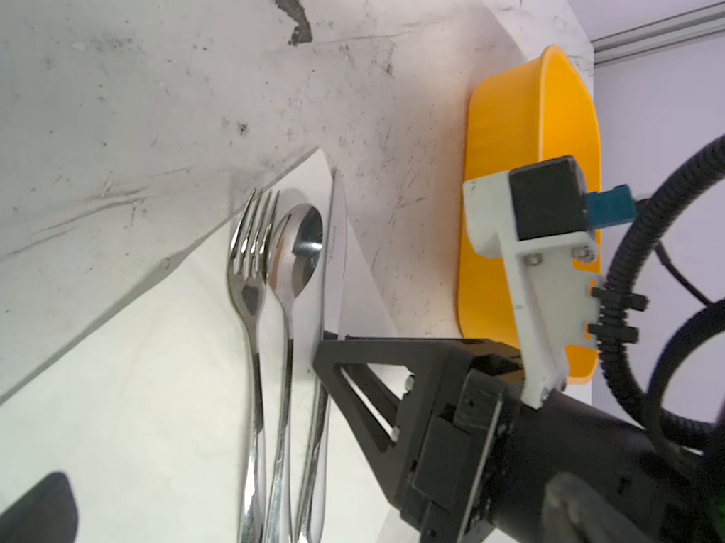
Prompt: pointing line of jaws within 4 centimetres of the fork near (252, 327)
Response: nope

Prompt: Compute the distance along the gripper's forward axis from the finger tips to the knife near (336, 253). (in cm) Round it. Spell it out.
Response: eighteen centimetres

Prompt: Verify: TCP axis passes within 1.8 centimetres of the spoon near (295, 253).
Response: nope

